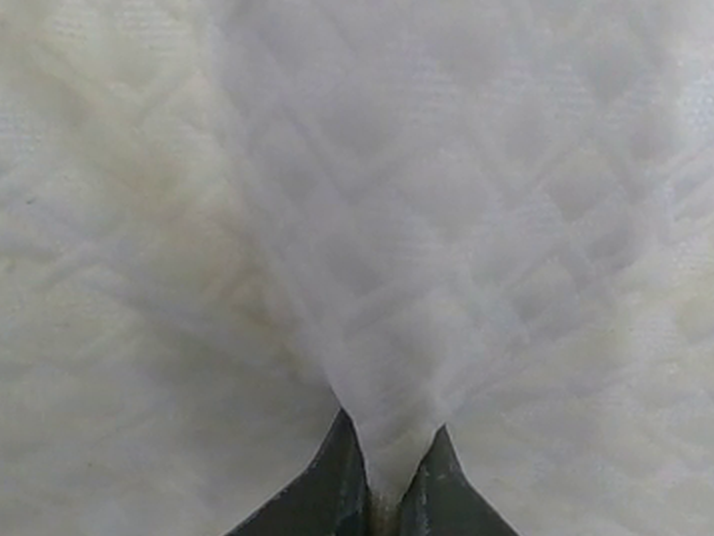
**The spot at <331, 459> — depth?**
11.4 cm from the camera.

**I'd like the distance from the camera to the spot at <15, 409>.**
It's 14.6 cm away.

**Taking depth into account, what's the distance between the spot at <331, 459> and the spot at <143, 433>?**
That's roughly 5.3 cm.

